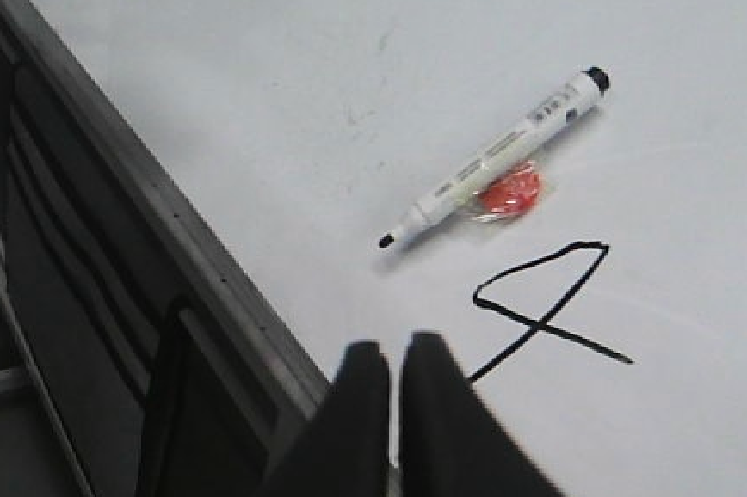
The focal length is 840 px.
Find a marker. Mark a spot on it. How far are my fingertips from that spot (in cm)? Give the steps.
Where the fingertips would meet: at (405, 398), depth ≈ 11.7 cm
Marker: at (584, 92), depth ≈ 40.6 cm
Forward = object depth − fingertip depth = 40.6 − 11.7 = 28.9 cm
Right of the fingertips ≈ 8.8 cm
Down from the fingertips ≈ -6.9 cm
Total distance = √(forward² + right² + down²) = √(28.9² + 8.8² + (-6.9)²) = 31.0 cm
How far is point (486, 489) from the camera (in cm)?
7.5
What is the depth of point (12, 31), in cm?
69.1
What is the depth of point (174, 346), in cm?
59.6
